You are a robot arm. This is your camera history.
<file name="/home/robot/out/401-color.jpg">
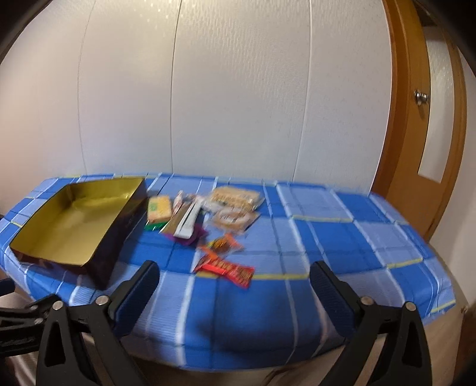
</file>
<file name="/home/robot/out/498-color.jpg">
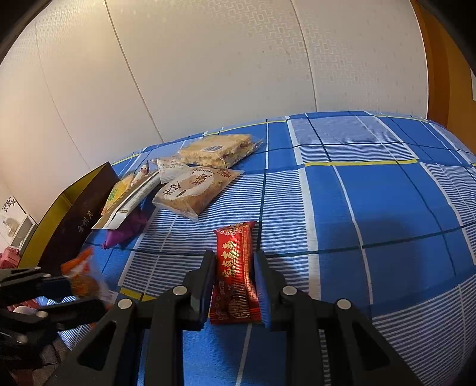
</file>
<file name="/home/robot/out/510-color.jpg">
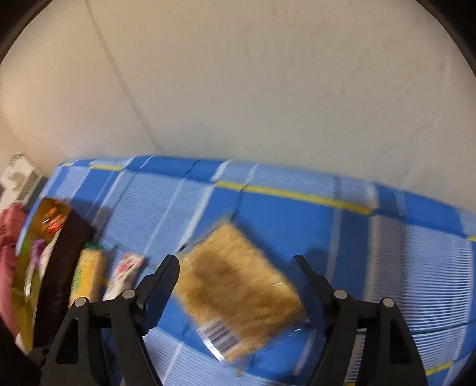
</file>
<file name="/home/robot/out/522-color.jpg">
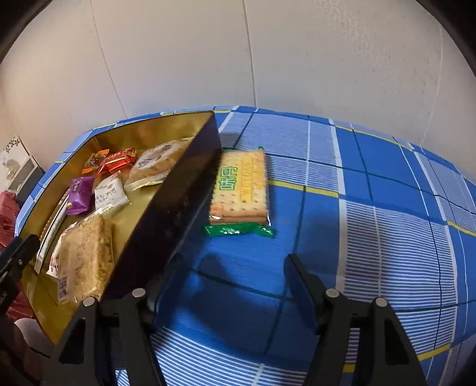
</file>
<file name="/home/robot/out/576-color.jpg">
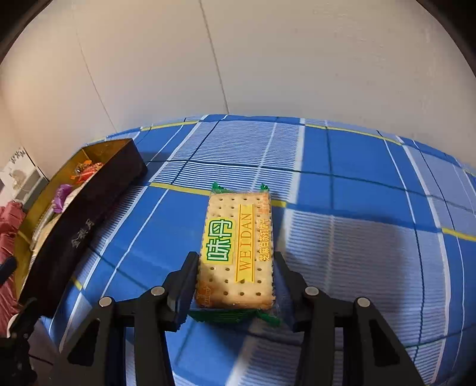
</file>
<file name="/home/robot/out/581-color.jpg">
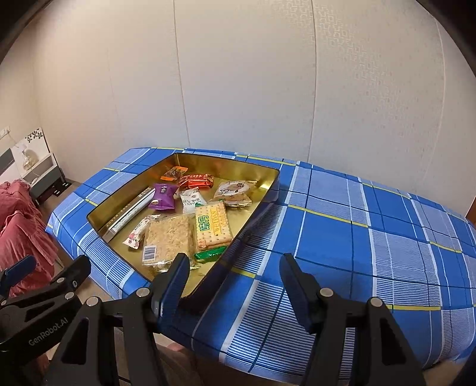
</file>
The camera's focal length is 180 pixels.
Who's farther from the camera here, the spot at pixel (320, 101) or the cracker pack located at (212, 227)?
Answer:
spot at pixel (320, 101)
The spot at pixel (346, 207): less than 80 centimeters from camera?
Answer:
Yes
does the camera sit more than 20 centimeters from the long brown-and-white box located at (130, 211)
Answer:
Yes
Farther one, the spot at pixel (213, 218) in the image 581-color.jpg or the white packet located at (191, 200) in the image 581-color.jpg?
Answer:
white packet located at (191, 200) in the image 581-color.jpg
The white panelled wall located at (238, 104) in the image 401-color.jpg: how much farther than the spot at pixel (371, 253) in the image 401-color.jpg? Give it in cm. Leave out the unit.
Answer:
18.0
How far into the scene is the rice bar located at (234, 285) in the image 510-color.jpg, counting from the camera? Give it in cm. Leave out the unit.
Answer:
11.8
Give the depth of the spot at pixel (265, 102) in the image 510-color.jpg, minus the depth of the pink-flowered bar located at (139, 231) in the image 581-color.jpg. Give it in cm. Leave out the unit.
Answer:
-11.3
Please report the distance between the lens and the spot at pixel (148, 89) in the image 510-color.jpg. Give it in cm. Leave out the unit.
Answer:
19.0
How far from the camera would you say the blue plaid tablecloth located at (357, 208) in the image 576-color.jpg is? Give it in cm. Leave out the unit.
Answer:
13.8
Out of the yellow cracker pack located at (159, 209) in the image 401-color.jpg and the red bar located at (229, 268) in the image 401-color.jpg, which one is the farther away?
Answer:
yellow cracker pack
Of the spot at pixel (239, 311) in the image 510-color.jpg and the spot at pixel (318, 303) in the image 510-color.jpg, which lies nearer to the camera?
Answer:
spot at pixel (318, 303) in the image 510-color.jpg
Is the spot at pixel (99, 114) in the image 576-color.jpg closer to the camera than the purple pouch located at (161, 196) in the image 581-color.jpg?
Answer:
No
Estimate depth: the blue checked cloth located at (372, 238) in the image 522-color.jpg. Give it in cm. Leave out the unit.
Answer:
12.9
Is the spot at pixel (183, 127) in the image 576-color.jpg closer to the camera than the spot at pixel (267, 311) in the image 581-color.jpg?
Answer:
No
